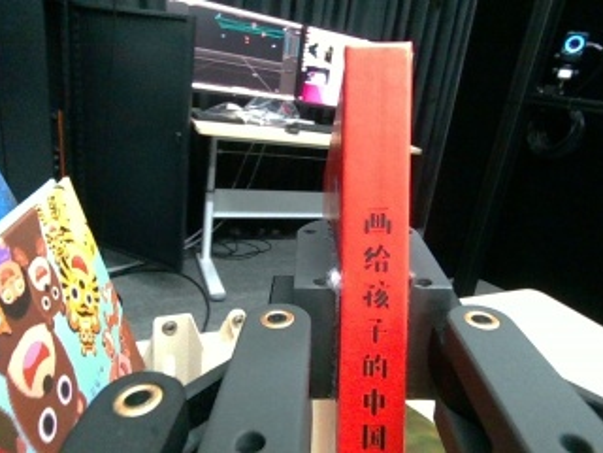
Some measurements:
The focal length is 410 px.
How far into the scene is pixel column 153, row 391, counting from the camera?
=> Estimated at 2.3 in.
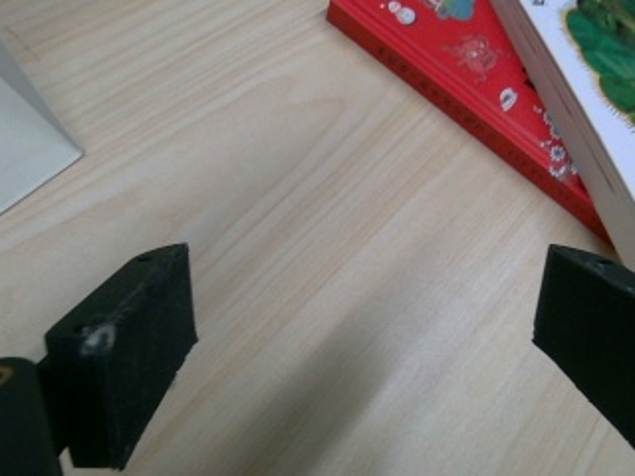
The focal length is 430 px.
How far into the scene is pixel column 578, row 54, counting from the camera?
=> Estimated at 7.1 in.
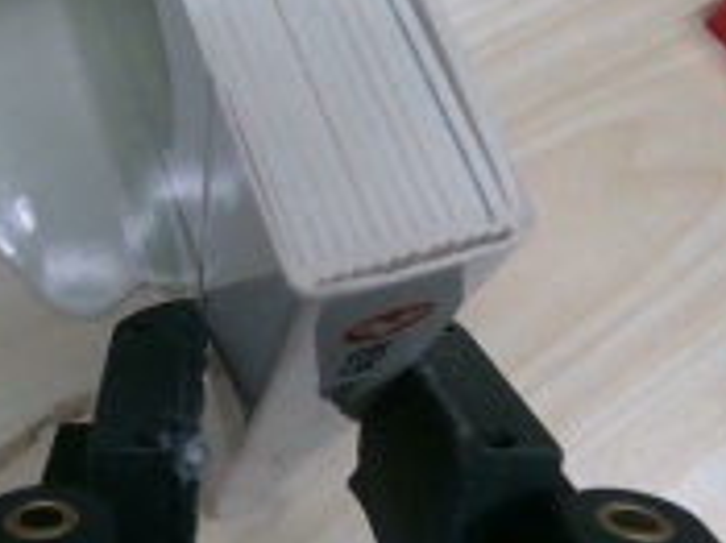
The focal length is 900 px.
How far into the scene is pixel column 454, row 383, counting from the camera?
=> Estimated at 3.4 in.
